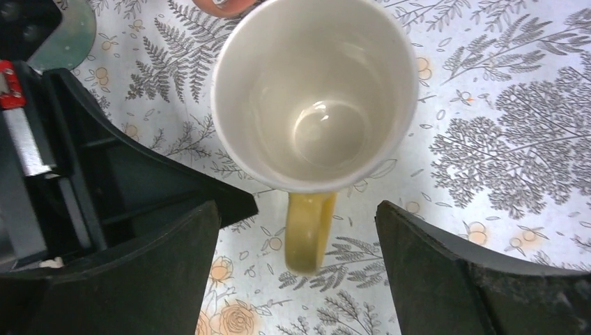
1. In a nearest-first ordering of the yellow handle and the mug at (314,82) by distance from the camera, would placing the mug first be wrong or correct?
wrong
2. Subtracting the camera distance of the mug from that of the yellow handle, is the result negative or positive?
negative
